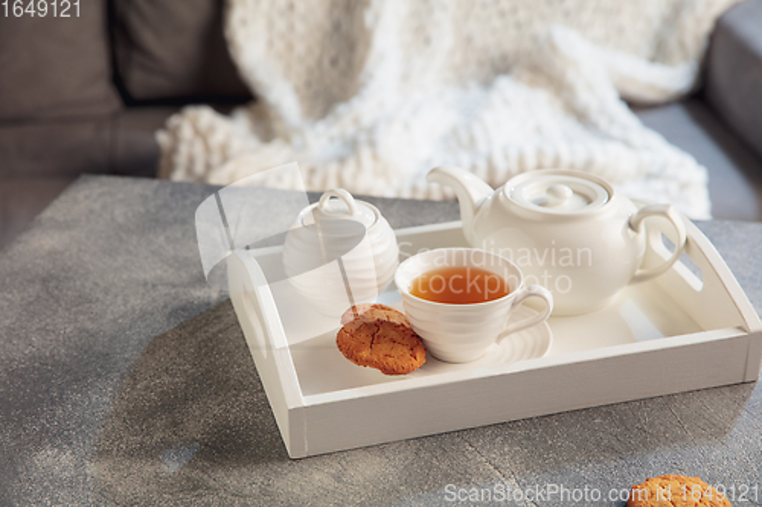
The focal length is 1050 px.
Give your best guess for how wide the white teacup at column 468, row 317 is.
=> ~4.5 inches
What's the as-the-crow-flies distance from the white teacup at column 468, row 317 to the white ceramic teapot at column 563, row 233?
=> ~4.7 inches
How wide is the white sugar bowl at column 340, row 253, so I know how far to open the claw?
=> ~3.7 inches
